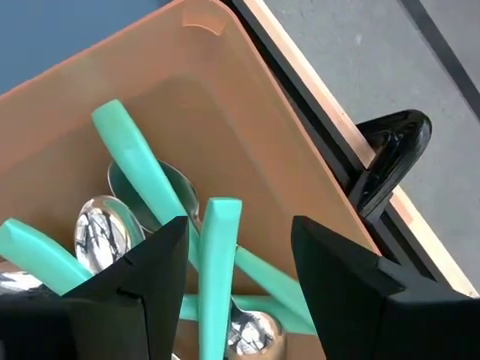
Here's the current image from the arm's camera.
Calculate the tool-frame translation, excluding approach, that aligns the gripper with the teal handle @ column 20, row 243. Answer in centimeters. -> 10.7cm to the left, 2.9cm down
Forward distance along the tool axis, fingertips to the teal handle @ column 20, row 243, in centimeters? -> 4.1cm
